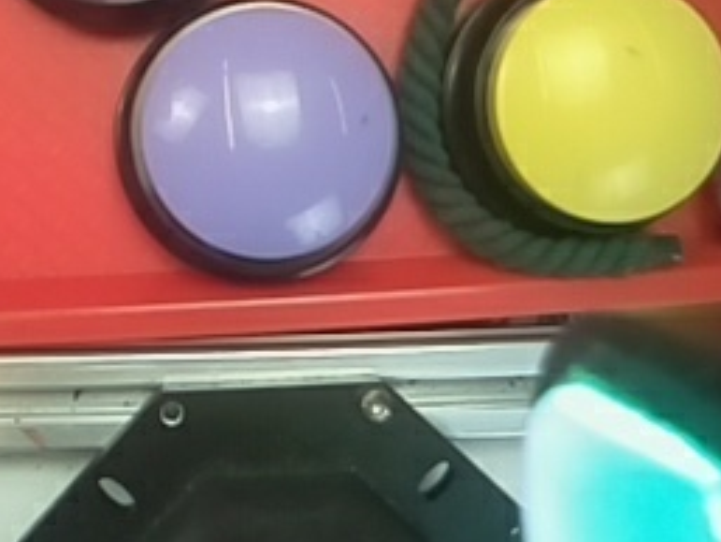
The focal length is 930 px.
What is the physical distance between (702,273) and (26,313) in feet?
0.699

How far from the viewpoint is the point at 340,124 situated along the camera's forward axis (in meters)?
0.269

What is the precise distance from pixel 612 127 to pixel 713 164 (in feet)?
0.168

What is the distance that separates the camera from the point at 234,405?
28.6 centimetres

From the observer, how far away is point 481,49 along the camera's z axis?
0.282 meters

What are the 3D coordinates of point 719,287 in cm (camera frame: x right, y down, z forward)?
(11.4, 0.5, 31.7)

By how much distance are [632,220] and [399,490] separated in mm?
106

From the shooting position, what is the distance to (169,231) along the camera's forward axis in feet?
0.903

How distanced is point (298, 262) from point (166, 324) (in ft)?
0.149

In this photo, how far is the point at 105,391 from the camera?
29.1cm

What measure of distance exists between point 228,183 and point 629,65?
12.2cm

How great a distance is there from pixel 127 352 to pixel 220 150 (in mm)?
74

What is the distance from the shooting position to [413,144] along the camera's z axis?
0.983 feet

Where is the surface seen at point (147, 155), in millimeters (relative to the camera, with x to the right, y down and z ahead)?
(-61, -33, 267)

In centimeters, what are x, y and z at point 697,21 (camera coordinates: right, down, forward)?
(10.1, -7.4, 28.5)

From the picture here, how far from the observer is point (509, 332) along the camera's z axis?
31.6 cm

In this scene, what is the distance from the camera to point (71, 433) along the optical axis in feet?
0.954

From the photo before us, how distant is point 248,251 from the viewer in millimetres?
275
